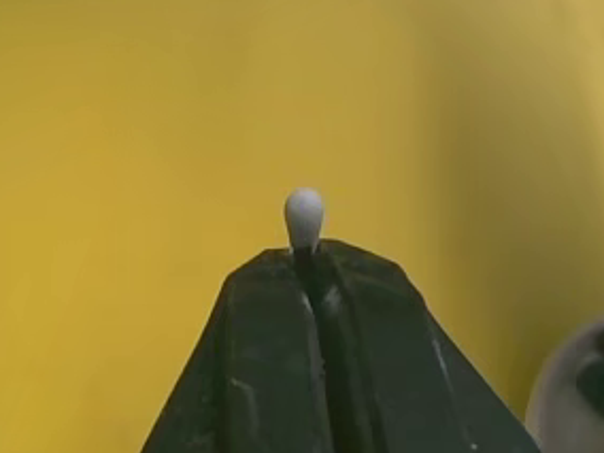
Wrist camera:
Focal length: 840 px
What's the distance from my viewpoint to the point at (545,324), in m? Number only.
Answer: 0.23
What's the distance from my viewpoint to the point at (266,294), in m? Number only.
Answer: 0.08
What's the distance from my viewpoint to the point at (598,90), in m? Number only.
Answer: 0.31
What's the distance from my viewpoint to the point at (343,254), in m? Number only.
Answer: 0.09
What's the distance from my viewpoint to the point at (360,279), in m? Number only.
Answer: 0.08
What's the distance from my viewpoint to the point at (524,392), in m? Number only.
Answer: 0.21
